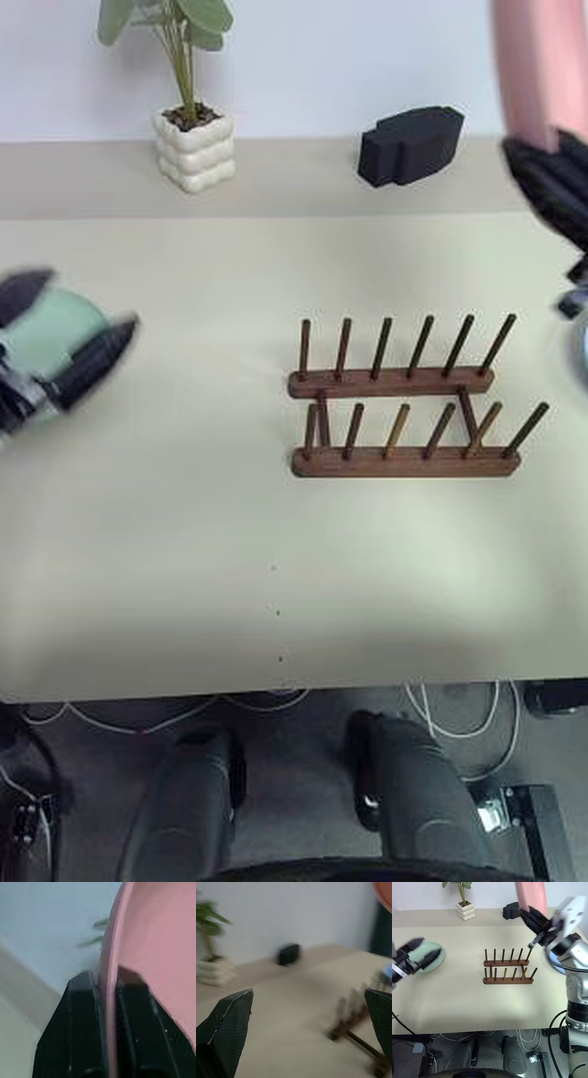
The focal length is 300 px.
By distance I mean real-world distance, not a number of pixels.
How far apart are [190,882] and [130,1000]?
0.311ft

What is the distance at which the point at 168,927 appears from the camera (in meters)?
0.134

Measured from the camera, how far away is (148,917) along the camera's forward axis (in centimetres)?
12.6

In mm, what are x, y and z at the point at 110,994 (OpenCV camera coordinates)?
(3, 4, 76)

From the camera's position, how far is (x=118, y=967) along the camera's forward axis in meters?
0.085

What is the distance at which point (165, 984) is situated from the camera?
128 mm

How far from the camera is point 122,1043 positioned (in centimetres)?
7.0

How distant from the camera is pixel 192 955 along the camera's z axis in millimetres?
142

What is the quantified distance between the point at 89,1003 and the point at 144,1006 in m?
0.013

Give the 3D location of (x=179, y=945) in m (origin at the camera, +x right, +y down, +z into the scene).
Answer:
(0.037, -0.016, 0.137)

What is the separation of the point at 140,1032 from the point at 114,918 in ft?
0.113

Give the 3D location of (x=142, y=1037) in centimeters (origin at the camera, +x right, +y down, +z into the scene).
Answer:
(1.0, 1.2, 6.6)

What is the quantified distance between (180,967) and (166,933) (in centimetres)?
1.6

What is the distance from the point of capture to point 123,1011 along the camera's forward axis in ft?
0.232

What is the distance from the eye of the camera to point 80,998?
0.235 ft

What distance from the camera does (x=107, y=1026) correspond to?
2.96 inches
